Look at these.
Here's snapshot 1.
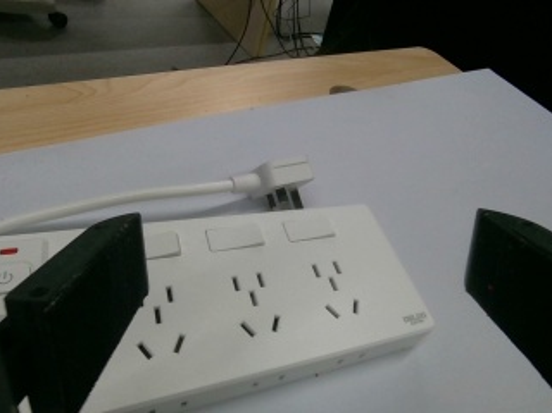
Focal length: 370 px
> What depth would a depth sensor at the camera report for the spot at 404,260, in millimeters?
Around 254 mm.
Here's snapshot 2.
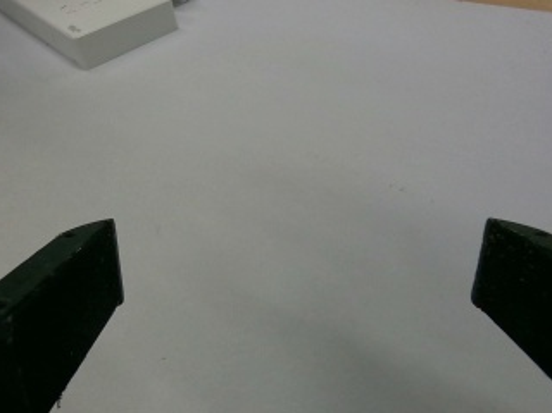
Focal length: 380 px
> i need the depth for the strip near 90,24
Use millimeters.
Around 261 mm.
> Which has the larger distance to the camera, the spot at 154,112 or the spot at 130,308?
The spot at 154,112.
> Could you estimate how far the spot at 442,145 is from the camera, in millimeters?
Around 202 mm.
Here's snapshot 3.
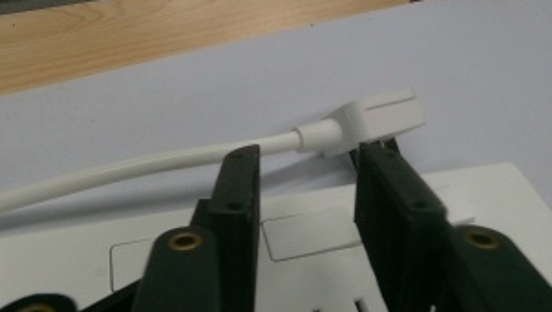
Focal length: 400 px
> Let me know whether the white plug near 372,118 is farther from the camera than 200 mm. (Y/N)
N.
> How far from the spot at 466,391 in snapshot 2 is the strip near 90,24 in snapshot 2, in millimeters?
Around 306 mm.
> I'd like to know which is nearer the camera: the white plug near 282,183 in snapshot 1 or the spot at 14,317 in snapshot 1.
The spot at 14,317 in snapshot 1.
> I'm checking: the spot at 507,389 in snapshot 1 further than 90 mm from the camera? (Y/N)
Y.
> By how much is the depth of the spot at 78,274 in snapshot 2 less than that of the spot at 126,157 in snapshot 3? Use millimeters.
88 mm.
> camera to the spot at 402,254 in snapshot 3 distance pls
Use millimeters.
Around 73 mm.
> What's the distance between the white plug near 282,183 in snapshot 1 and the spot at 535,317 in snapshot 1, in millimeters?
Around 160 mm.
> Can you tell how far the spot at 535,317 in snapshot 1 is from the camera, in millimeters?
Around 77 mm.
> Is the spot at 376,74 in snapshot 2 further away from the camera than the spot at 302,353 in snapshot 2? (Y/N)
Y.
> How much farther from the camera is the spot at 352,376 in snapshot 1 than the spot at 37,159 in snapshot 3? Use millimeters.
38 mm.
